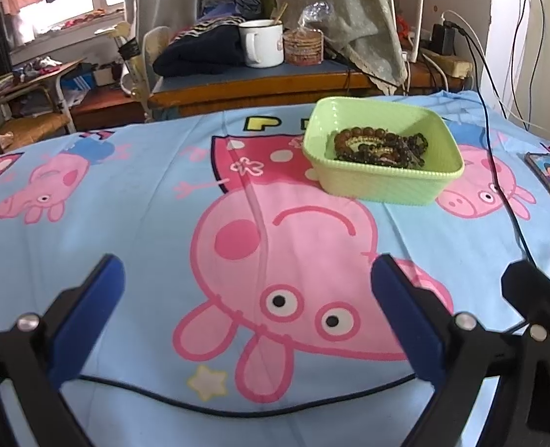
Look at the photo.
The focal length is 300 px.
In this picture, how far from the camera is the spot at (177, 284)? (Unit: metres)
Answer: 0.241 metres
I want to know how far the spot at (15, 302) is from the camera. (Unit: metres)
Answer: 0.207 metres
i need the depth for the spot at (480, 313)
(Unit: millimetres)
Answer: 202 millimetres
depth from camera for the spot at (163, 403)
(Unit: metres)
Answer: 0.169 metres
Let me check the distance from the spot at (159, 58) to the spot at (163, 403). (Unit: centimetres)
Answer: 55.5 centimetres
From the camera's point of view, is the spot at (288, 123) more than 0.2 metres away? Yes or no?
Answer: yes
